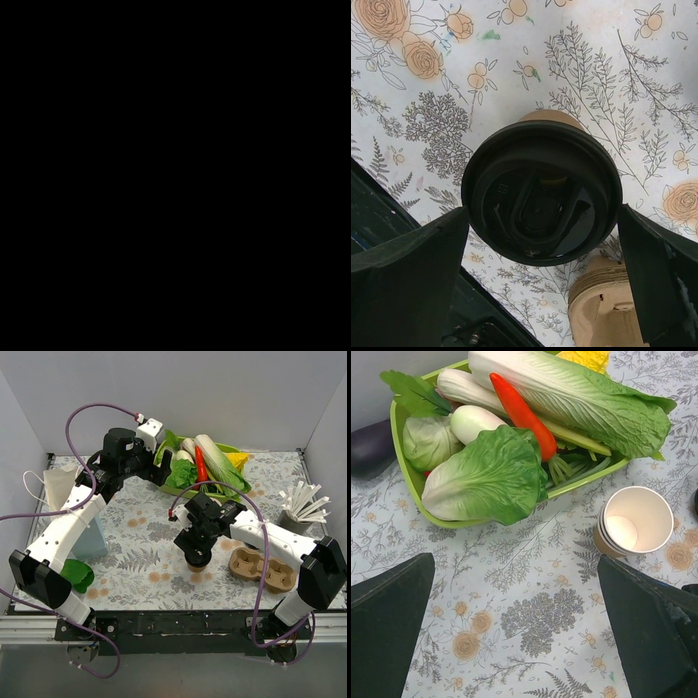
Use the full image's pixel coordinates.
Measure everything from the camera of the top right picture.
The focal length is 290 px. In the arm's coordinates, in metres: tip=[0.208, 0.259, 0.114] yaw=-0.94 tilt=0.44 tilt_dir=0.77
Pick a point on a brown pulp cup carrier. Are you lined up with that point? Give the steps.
Brown pulp cup carrier: pixel (603, 311)
Spot straight below the gripper: (543, 213)
Gap right in the image ≈ 0.057 m
Gap up in the image ≈ -0.170 m
Image right, in the arm's axes = (cos(yaw), sin(yaw)) = (cos(-0.94), sin(-0.94)) = (0.590, -0.808)
Image up, in the arm's axes = (-sin(yaw), cos(yaw)) = (0.808, 0.590)
Move = gap right * image right + gap up * image up = 0.057 * (0.590, -0.808) + (-0.170) * (0.808, 0.590) = (-0.104, -0.146) m
Goal = tip + move = (0.208, 0.259) + (-0.104, -0.146) = (0.104, 0.113) m
Distance to move = sqrt((-0.104)^2 + (-0.146)^2) = 0.179 m
Lined up (within 0.02 m)? 0.179 >= 0.02, so no
